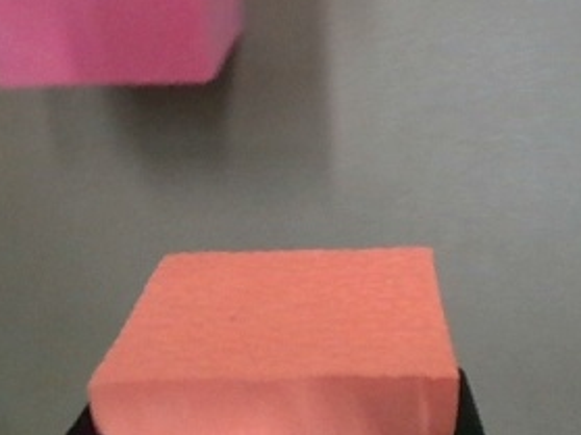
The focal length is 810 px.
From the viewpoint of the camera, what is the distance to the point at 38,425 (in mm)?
335

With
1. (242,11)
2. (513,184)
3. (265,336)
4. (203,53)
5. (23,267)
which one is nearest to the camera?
(265,336)

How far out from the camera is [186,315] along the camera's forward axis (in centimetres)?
15.3

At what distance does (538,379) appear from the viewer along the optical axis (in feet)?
1.025

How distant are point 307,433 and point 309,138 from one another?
0.156 meters

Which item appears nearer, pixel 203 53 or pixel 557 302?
pixel 203 53

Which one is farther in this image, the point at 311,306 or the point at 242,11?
the point at 242,11

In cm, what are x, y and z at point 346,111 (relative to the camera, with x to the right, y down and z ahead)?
(1.9, -3.6, 27.0)

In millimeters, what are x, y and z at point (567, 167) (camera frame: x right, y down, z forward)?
(96, -17, 274)

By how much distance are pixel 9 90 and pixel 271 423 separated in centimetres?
18.6

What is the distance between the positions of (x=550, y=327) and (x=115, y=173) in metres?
0.169

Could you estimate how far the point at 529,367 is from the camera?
0.310 metres

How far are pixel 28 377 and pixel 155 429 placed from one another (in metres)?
0.211

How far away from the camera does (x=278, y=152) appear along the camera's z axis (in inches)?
10.97

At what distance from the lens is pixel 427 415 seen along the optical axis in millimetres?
130

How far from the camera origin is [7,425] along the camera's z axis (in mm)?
336

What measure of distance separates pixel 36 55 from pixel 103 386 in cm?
11.4

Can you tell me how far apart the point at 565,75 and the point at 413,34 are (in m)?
0.053

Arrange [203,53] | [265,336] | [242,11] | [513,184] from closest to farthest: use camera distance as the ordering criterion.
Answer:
[265,336], [203,53], [242,11], [513,184]

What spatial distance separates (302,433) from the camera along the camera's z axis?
0.434 feet

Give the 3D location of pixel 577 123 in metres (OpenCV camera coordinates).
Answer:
(0.098, -0.032, 0.267)

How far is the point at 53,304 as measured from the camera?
1.018ft
